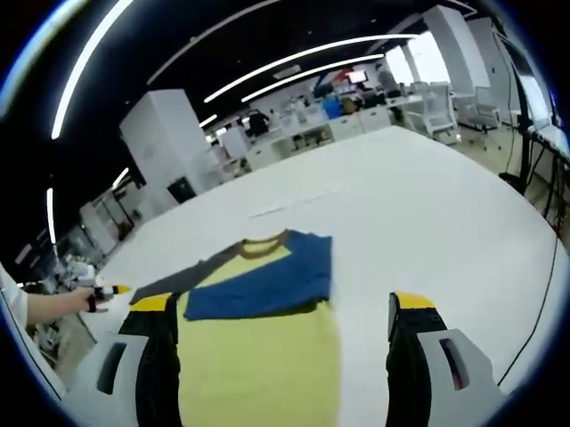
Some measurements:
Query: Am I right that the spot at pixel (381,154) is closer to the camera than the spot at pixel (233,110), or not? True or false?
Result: True
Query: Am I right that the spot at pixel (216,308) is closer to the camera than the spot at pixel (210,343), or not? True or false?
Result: False
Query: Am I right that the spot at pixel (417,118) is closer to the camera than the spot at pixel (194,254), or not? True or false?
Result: False
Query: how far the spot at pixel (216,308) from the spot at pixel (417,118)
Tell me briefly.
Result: They're about 2.250 m apart.
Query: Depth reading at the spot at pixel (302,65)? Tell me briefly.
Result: I'd say 5.129 m.
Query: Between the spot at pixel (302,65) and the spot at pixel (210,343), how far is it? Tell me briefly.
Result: Close to 7.388 m.
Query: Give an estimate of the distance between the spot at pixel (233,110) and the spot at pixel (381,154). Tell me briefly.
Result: Best guess: 7.745 m.
